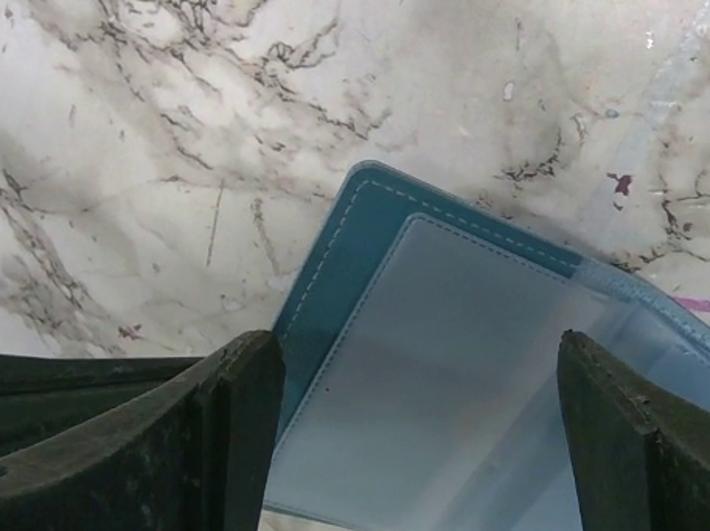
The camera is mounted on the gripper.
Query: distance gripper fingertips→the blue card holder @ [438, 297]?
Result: 1.2 centimeters
